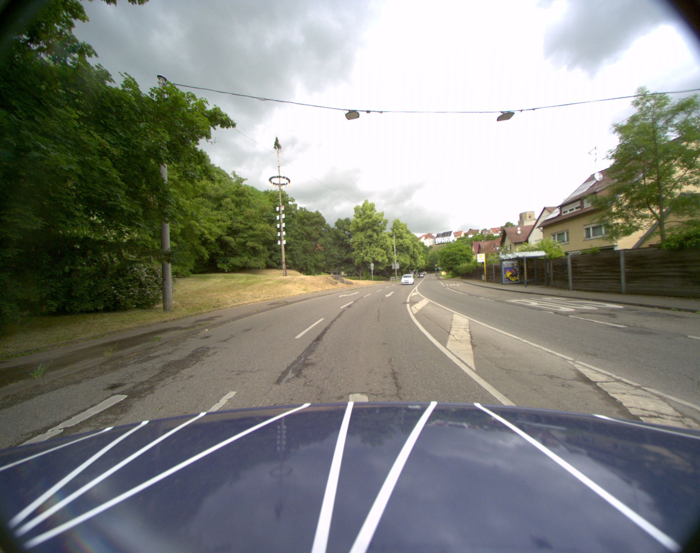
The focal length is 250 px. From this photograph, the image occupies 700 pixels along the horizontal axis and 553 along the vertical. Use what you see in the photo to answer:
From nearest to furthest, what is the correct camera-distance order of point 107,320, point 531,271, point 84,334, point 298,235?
point 84,334, point 107,320, point 531,271, point 298,235

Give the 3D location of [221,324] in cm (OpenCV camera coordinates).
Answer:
(-459, 159, 872)

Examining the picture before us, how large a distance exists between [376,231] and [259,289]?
2921 cm

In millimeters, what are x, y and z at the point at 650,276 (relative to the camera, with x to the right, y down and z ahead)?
(12479, -102, 10251)

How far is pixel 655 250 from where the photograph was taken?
32.9 feet

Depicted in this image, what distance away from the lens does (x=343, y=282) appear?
31000 millimetres

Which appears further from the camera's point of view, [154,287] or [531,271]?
[531,271]

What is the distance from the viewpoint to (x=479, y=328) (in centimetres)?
739

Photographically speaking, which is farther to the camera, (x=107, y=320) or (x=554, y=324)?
(x=107, y=320)

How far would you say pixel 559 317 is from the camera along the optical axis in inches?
343

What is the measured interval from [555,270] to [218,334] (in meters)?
20.4

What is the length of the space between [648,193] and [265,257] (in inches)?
1592

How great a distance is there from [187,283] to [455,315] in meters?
20.4

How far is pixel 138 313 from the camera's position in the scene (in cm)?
1020

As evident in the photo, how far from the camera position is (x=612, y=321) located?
751 centimetres

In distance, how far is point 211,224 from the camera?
24.4 meters

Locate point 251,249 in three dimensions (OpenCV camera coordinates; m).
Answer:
(-16.23, -4.76, 39.99)

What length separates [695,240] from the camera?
8.69m

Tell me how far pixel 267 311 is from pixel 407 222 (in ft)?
211

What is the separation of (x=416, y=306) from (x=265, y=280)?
759 inches

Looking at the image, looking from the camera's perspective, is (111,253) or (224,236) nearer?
(111,253)

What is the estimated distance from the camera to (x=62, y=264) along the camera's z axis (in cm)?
673

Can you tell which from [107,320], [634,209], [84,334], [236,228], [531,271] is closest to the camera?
[84,334]
